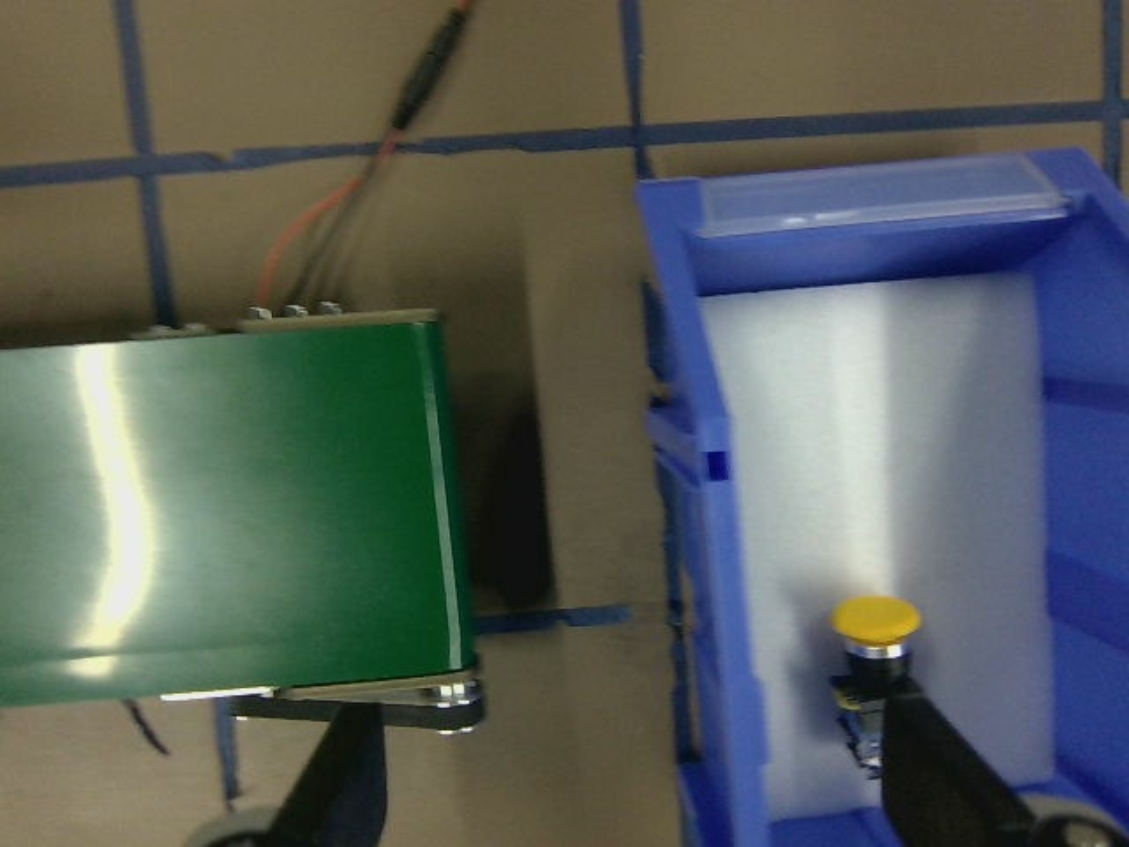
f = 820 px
Q: If this image loads line by line from the bottom up, which of the white foam or the yellow cap seen at x=875, y=622 appears on screen first?
A: the yellow cap
Q: Tearing strips off a print of this image starting at its top, which of the yellow cap seen at x=875, y=622 or the white foam is torn away first?
A: the white foam
